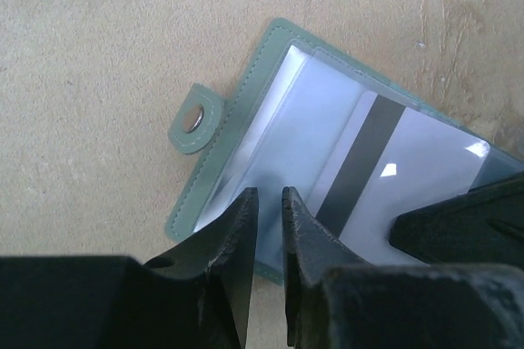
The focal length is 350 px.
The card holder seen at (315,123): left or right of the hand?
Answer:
right
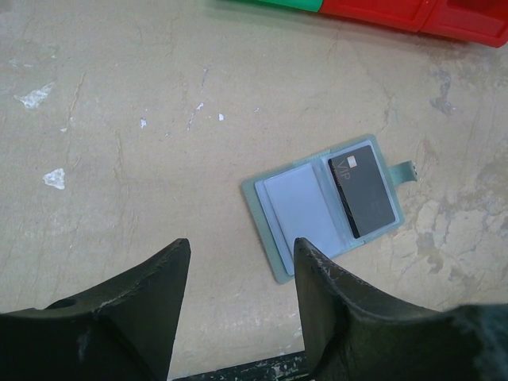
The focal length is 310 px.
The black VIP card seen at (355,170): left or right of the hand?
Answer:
right
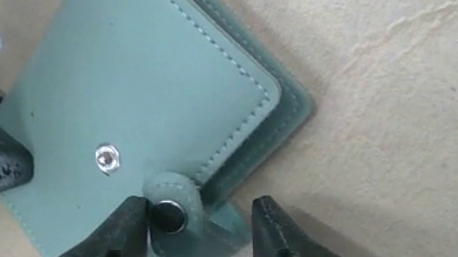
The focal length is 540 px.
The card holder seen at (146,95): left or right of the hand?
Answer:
left
